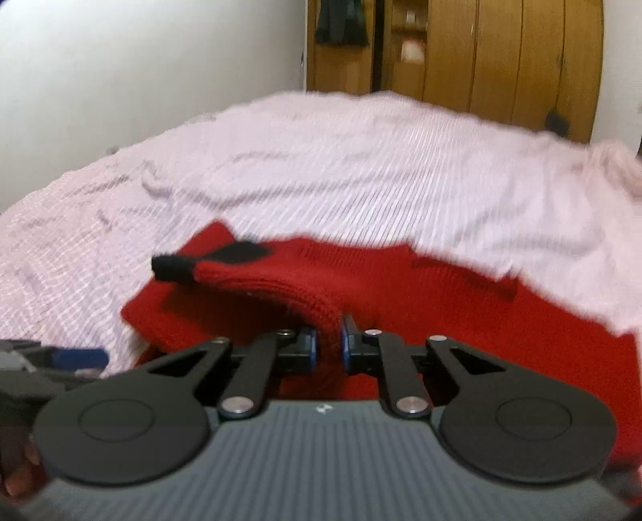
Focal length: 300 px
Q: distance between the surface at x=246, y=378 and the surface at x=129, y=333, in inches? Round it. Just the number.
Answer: 9
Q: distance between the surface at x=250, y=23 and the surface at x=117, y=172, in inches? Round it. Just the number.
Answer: 91
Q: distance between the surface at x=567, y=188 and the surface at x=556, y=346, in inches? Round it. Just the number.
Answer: 21
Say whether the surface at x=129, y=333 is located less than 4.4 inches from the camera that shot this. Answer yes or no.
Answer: No
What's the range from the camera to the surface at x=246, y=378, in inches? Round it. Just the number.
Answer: 3
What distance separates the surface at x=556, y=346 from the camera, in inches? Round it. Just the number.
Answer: 8
